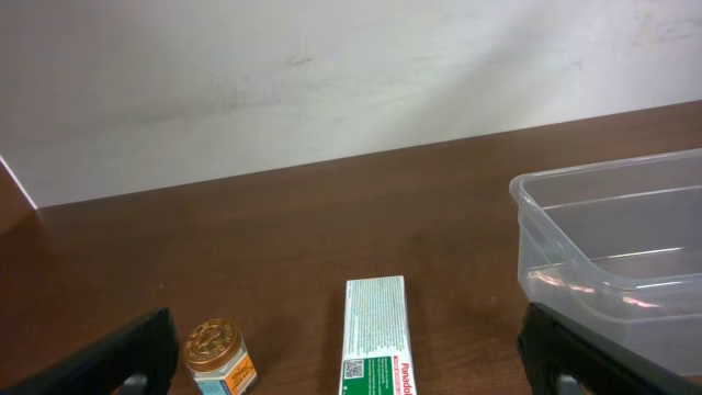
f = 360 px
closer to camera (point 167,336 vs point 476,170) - Point 167,336.
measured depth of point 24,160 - 60.1 centimetres.
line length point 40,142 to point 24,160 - 5.0 centimetres.
